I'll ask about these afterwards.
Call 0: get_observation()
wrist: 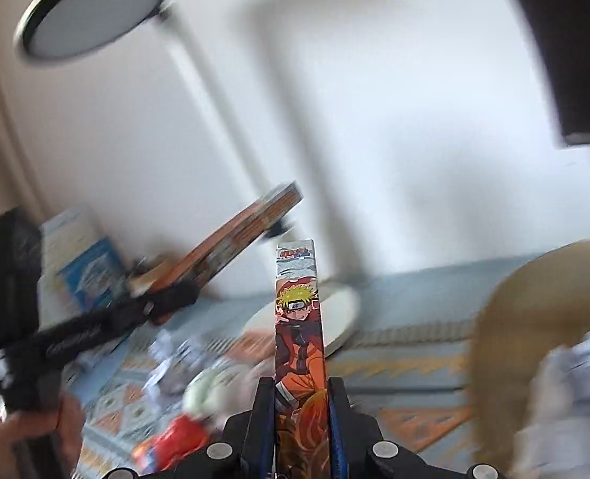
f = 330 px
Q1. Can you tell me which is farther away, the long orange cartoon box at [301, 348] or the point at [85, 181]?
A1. point at [85, 181]

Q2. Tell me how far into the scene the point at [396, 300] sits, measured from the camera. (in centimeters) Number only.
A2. 36.8

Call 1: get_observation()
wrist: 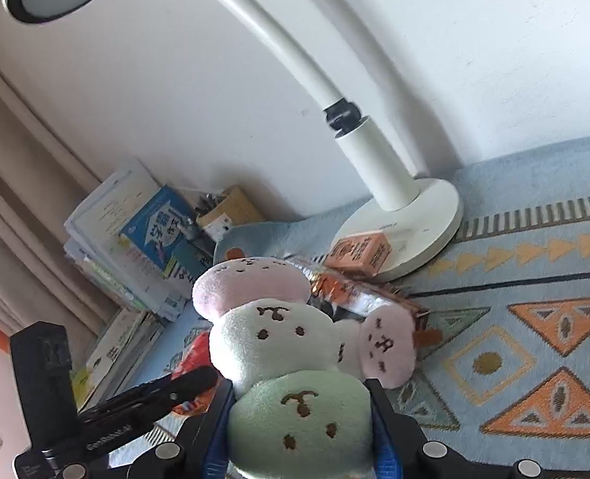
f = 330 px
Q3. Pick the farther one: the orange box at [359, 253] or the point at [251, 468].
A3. orange box at [359, 253]

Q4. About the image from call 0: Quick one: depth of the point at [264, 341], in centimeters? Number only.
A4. 34.7

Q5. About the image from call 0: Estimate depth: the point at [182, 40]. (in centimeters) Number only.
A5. 31.8

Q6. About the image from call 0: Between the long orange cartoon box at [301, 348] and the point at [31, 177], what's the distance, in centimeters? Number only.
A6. 95.7

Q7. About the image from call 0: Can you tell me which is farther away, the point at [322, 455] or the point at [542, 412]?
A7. point at [542, 412]

